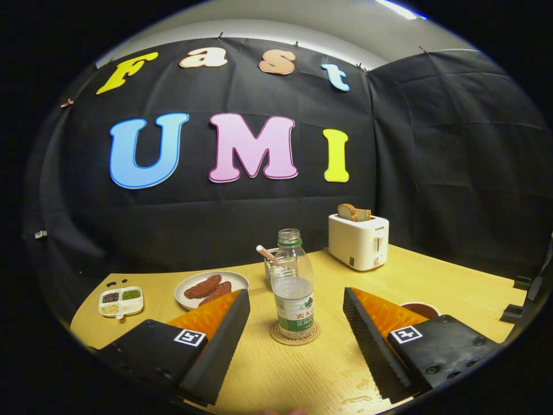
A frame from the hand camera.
1. Say the depth of pixel (304, 132). Reply in plain English.
74 cm.
2. does the camera sit more than 30 cm from pixel (248, 256)
(Y/N)
Y
3. What's the range from the camera to pixel (208, 325)? Reply in plain English.
About 8 cm from the camera.
4. I want to know how far pixel (449, 196) is from the camera. Reply in plain English.
64 cm from the camera.
